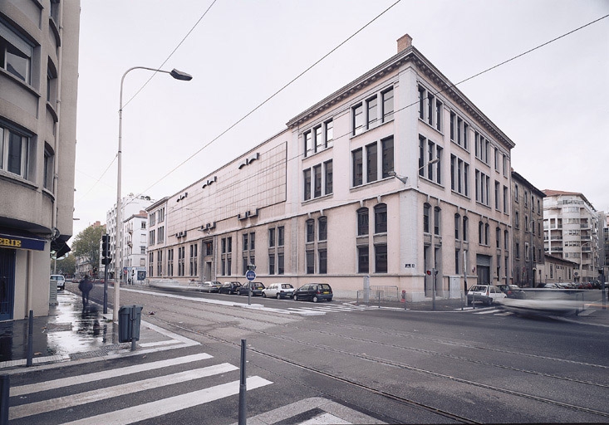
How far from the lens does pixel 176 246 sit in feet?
234

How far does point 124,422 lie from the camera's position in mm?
5031

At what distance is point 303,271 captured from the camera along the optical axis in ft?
128

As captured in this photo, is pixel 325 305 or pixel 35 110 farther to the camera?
pixel 325 305

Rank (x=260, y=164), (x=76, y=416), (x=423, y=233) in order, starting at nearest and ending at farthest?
(x=76, y=416), (x=423, y=233), (x=260, y=164)

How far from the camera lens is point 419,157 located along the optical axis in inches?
1221

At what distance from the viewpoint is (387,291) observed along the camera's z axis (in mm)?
28906

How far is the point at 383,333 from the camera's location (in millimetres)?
12328

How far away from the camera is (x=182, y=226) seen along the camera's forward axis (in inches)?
2719

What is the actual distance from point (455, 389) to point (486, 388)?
20.5 inches

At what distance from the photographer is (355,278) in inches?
1280

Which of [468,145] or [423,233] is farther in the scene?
[468,145]

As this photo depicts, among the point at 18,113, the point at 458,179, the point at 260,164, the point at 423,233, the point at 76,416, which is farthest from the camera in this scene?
the point at 260,164

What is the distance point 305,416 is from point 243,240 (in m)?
45.8

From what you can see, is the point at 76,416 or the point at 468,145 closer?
the point at 76,416

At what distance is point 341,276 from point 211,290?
1949 cm

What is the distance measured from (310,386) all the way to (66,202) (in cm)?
1798

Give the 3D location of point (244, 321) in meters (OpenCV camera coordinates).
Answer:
(-2.35, 4.29, 15.28)

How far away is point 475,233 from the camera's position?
128ft

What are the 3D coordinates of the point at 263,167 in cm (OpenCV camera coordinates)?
(-492, -547, 4700)

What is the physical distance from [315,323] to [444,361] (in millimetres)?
7149

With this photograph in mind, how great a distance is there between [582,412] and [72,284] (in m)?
87.8

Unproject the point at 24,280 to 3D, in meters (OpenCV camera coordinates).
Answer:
(-11.90, 2.91, 16.55)
